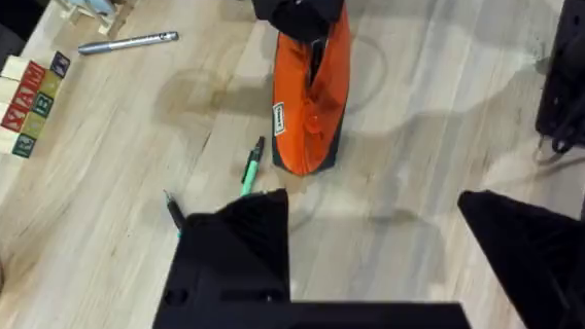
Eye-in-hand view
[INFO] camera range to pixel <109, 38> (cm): 53.4
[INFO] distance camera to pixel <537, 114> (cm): 46.1
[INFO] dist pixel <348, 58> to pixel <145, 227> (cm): 32.3
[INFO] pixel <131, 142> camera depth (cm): 49.5
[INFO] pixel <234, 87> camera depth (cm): 50.3
